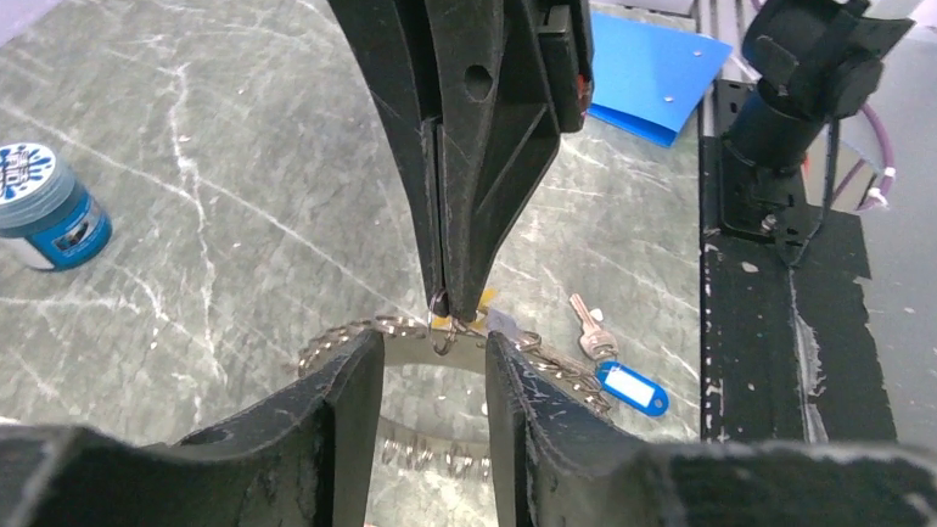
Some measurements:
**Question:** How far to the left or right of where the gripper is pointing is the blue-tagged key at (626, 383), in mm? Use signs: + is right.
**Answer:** 116

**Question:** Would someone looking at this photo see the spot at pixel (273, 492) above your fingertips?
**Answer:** no

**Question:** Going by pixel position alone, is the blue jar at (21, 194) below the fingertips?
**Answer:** no

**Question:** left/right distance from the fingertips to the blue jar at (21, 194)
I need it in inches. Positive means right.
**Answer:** -10.8

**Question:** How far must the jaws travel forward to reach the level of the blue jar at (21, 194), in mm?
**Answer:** 169

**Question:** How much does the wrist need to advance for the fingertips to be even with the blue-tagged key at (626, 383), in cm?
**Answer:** 8.2

